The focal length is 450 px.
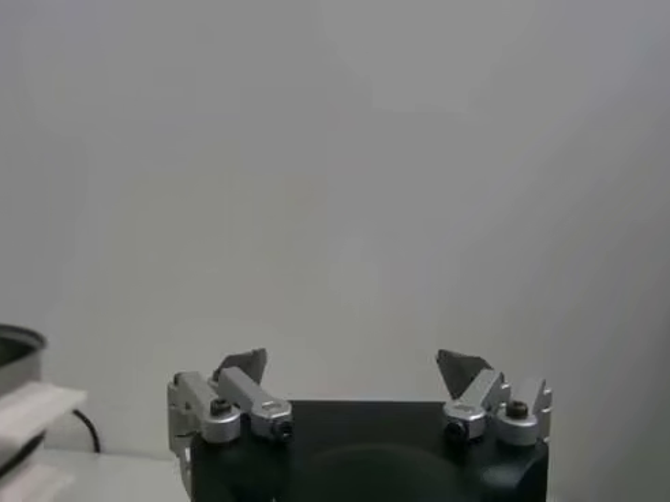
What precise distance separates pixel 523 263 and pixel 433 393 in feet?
0.66

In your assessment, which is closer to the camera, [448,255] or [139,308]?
[448,255]

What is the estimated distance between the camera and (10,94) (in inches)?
25.67

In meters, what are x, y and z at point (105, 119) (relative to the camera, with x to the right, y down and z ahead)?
(-0.327, -0.187, 0.632)

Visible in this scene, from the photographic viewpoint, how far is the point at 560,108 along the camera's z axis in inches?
21.54

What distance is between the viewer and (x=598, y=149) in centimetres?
54.5

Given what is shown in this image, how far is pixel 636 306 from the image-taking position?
1.796 feet

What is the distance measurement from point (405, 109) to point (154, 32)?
370 mm

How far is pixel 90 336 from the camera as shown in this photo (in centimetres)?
63.9

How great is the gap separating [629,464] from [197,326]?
1.926ft

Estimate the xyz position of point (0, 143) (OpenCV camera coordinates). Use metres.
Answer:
(-0.496, -0.158, 0.654)

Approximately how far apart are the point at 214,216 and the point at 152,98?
18.9 cm

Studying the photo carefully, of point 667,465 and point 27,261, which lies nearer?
point 667,465

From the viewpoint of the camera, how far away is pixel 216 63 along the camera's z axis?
2.006 feet

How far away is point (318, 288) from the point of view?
595 mm

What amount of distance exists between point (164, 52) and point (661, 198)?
674 mm

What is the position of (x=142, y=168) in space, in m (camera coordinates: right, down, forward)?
(-0.271, -0.116, 0.625)

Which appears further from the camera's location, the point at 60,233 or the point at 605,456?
the point at 60,233

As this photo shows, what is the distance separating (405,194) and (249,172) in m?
0.21

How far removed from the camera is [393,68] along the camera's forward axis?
0.57 meters

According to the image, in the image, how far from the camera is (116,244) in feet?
2.07
